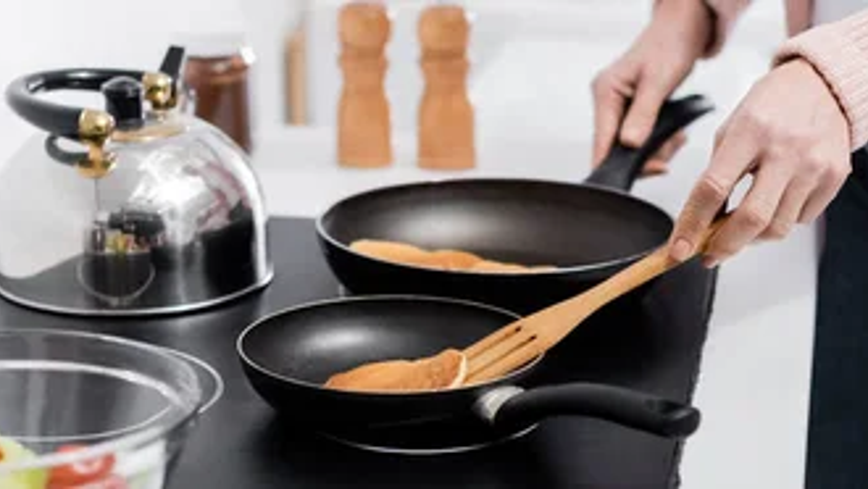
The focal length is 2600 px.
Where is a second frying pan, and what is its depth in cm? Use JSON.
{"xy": [508, 227], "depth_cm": 226.1}
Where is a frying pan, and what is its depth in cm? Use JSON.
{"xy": [422, 416], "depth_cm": 172.8}
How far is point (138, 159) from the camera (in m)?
1.99
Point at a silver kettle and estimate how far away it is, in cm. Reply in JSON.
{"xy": [124, 201], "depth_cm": 196.8}
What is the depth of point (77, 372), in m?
1.74
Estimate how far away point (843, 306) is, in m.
2.74
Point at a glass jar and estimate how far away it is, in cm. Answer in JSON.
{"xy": [222, 82], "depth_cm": 260.2}
